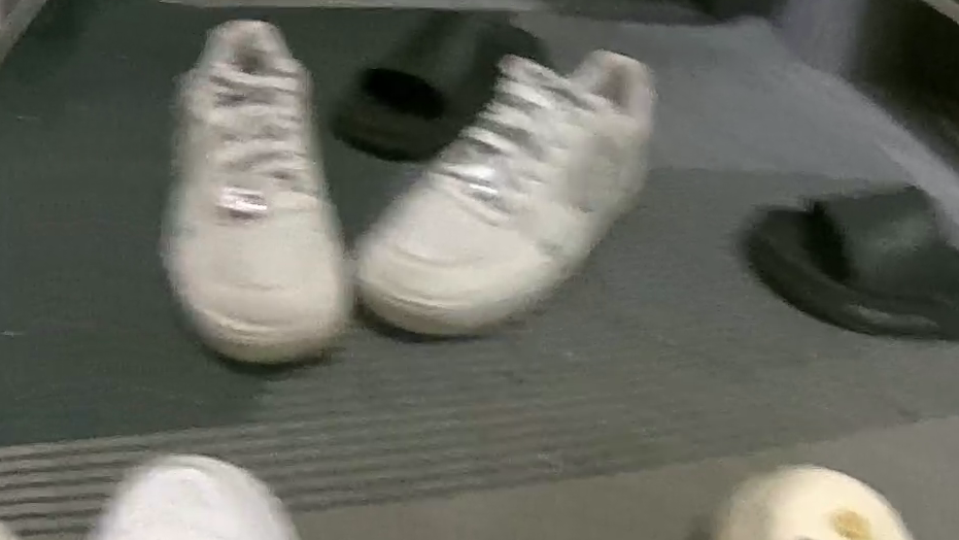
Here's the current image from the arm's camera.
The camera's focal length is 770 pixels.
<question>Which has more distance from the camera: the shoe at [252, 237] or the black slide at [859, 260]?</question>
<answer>The black slide</answer>
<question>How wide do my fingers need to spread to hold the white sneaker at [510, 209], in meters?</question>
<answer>0.114m</answer>
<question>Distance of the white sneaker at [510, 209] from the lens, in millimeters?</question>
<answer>453mm</answer>
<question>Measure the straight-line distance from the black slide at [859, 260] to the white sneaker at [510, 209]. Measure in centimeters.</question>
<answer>26.3cm</answer>
